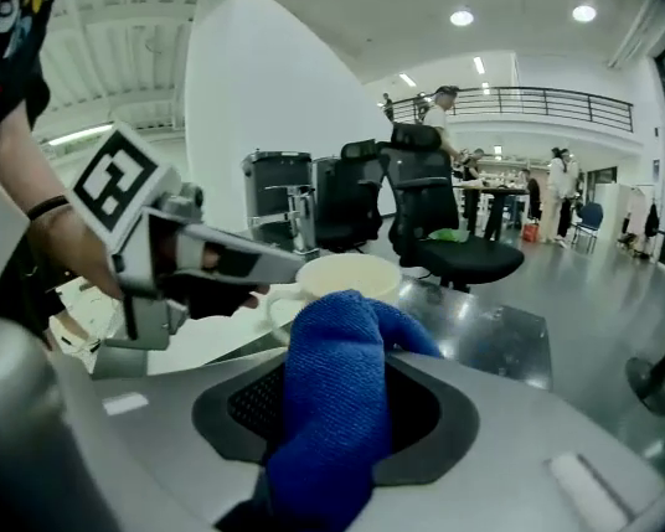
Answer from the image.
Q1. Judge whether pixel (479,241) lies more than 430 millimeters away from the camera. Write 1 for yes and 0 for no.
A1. 1

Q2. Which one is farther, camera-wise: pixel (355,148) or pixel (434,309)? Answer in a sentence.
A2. Of pixel (355,148) and pixel (434,309), the more distant from the viewpoint is pixel (355,148).

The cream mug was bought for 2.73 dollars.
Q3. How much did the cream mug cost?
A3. 2.73 dollars

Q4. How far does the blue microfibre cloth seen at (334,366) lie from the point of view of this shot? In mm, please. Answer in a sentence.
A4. From where the picture was taken, the blue microfibre cloth seen at (334,366) is about 67 millimeters away.

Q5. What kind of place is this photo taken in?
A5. It is a large, bright indoor workspace with white walls and a railed upper level.

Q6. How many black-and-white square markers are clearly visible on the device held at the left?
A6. One

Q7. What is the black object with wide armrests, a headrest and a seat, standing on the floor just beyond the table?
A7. An office chair

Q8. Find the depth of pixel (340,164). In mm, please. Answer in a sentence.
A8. The photo places pixel (340,164) at a depth of 1592 millimeters.

